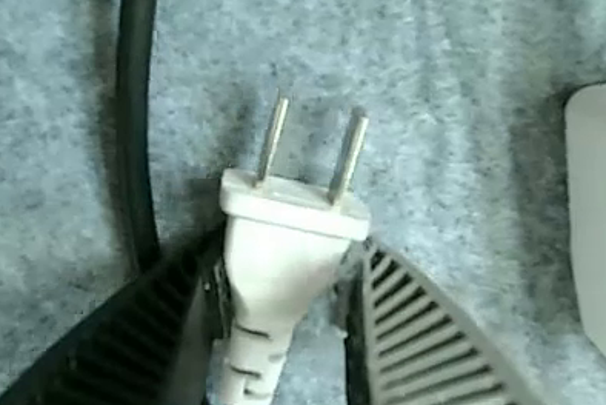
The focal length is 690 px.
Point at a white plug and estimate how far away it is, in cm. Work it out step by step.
Pixel: (291, 230)
Edges: (225, 255), (344, 254)
Size in pixels = √((344 − 225)² + (255 − 254)²) = 119 px
Physical size ≈ 2.0 cm
Distance from the camera = focal length × physical size / size in pixels = 690 × 2.0 / 119 = 11.6 cm
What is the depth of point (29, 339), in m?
0.14
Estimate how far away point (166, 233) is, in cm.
13.8
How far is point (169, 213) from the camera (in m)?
0.14
